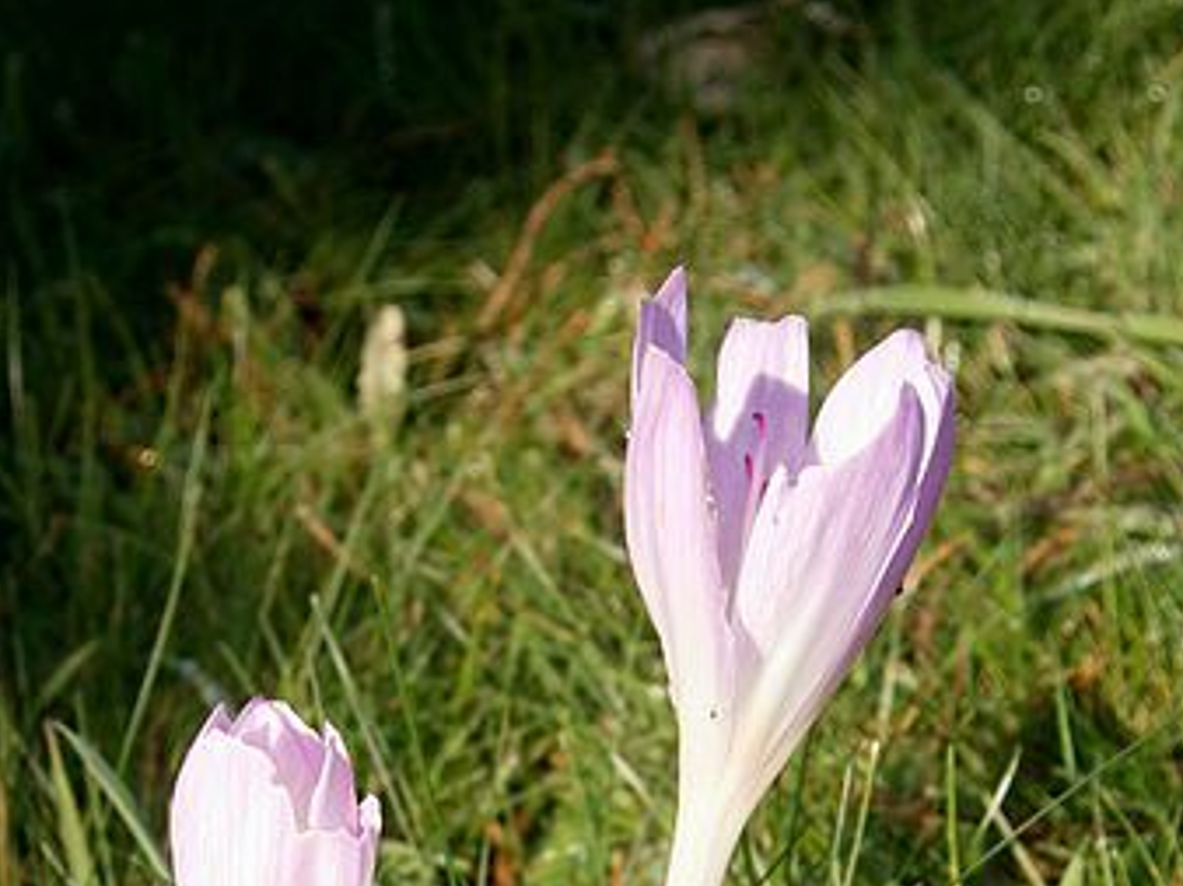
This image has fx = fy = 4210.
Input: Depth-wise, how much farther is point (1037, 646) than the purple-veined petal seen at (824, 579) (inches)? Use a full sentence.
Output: The depth of point (1037, 646) exceeds that of the purple-veined petal seen at (824, 579) by 11.3 inches.
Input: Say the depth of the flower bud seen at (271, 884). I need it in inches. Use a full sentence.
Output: The depth of the flower bud seen at (271, 884) is 18.7 inches.
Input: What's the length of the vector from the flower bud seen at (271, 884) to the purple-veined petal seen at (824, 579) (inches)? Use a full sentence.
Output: The distance of the flower bud seen at (271, 884) from the purple-veined petal seen at (824, 579) is about 2.8 inches.
